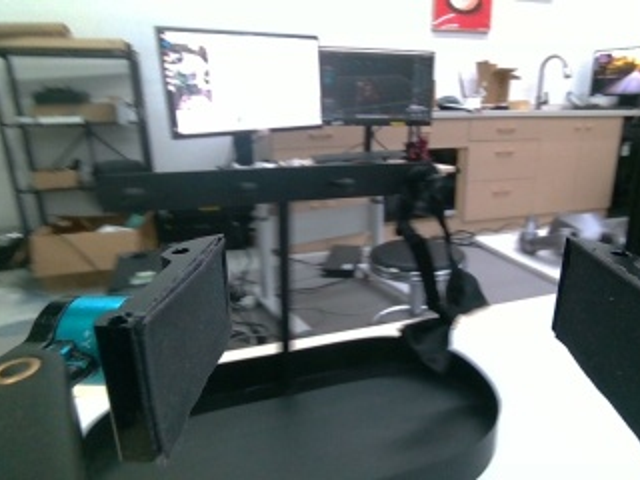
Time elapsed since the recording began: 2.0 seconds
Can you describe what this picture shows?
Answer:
A robot gripper's dark jaws are in front of a black rack with a rounded tray base and a black strap-like item hanging from it, in a room with monitors, shelves and cabinets.
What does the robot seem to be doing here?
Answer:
Possibly handling the hanging black item
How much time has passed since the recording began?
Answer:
2.0 seconds have passed since the recording began.
Would you say point column 47, row 299 or the crossbar at column 269, row 181 is farther from the camera?
Answer:
point column 47, row 299
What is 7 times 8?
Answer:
56
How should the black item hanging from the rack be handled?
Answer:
Grip it gently and avoid snagging the straps
What's the camera depth reading for point column 351, row 95, in m? Number only.
Answer:
1.88
how about point column 81, row 121, is it farther than 6 m from the camera
Reply YES or NO.
Answer:
NO
